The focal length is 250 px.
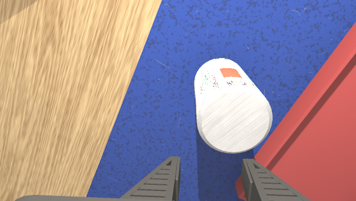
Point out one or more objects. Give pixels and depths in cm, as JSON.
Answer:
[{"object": "can", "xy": [230, 107], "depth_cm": 21.3}]

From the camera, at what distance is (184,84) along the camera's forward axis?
33.4 cm

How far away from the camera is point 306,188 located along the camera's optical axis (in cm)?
38.2

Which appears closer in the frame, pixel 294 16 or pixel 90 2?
pixel 294 16

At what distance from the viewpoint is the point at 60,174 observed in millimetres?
1397

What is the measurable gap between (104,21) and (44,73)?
39.6cm

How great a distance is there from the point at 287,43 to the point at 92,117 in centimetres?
112.0

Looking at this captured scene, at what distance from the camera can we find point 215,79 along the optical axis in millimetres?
239

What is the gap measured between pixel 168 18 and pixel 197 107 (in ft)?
0.428

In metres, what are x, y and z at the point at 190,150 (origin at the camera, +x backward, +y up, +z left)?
(-0.370, -0.073, -0.018)

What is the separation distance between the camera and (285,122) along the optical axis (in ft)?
1.101

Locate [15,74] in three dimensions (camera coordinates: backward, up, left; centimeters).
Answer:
(-119.8, 12.4, 77.7)

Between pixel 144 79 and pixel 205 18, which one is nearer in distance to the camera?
pixel 205 18

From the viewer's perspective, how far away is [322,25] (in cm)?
30.1

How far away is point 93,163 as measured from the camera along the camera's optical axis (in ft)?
4.469

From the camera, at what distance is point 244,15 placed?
0.301 m

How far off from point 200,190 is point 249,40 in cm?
23.7

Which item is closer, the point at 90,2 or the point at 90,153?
the point at 90,2
